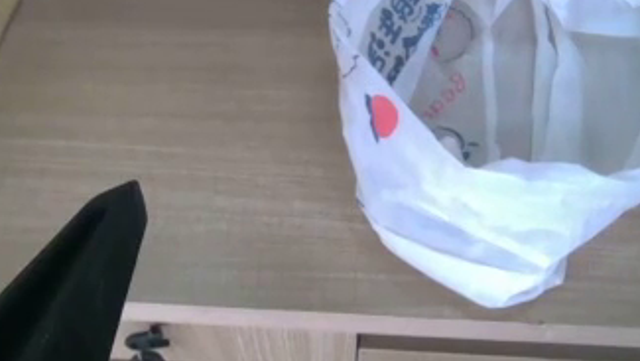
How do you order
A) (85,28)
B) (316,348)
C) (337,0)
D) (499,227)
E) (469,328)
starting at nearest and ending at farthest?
(499,227) < (469,328) < (337,0) < (316,348) < (85,28)

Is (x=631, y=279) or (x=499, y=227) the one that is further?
(x=631, y=279)

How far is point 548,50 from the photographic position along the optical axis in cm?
53.3

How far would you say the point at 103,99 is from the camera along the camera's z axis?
51.0 centimetres

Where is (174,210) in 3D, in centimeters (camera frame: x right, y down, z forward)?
(-10.0, 2.1, 44.8)

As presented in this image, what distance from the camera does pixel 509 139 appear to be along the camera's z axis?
485 mm

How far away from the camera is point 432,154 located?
368 millimetres

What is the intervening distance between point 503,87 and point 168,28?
28.4 cm

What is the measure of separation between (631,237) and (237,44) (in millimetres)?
341

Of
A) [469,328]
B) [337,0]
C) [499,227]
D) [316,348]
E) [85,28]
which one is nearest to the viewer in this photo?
[499,227]

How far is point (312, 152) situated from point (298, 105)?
48mm

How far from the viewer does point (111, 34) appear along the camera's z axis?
0.555 m

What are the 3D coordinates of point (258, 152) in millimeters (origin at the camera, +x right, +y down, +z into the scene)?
(-44, -19, 479)

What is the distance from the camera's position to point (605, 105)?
497mm

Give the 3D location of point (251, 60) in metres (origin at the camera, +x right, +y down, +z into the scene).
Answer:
(-0.055, -0.097, 0.537)

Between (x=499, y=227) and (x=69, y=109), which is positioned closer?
(x=499, y=227)

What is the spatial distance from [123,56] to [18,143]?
0.112m

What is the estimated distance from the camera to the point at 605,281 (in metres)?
0.419

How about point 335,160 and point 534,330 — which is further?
point 335,160

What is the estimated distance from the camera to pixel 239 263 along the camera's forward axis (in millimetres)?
421

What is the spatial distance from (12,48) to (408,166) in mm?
361

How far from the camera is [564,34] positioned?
541mm

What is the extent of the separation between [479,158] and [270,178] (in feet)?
0.503
